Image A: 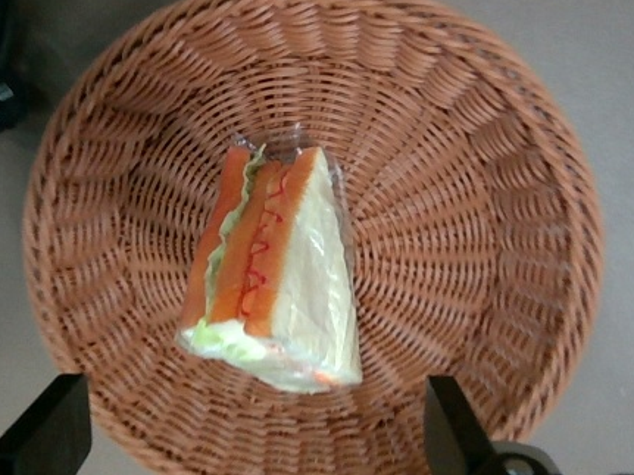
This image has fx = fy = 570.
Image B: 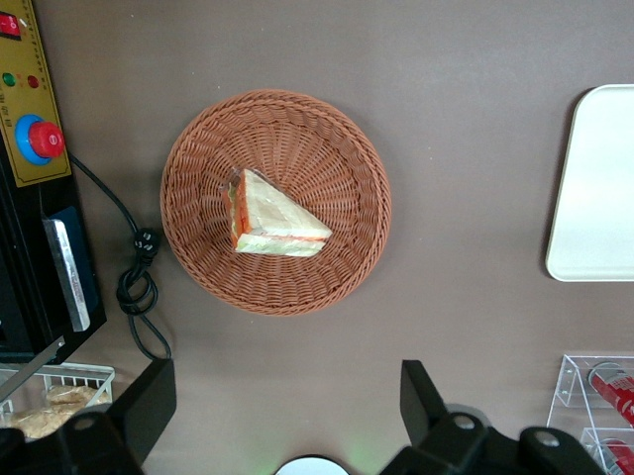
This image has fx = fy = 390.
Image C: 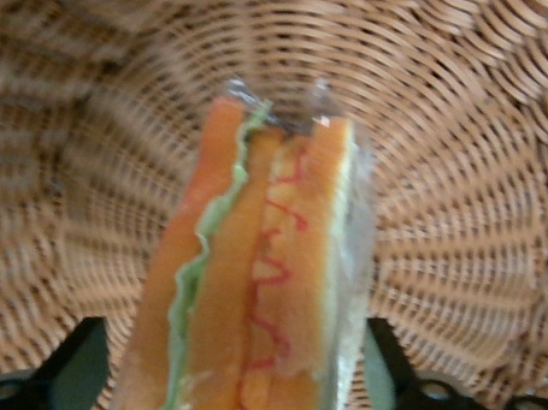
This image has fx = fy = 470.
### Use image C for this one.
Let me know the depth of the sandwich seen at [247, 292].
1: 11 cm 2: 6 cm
1: 11 cm

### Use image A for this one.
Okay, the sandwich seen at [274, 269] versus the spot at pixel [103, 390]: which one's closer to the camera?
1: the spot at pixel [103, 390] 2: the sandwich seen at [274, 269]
2: the sandwich seen at [274, 269]

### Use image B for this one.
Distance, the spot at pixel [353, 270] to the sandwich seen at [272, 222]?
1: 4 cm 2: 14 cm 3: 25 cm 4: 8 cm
2: 14 cm

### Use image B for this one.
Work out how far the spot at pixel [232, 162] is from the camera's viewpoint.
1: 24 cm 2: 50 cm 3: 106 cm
2: 50 cm

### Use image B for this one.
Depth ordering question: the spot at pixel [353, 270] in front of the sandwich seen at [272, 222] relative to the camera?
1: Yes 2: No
2: No

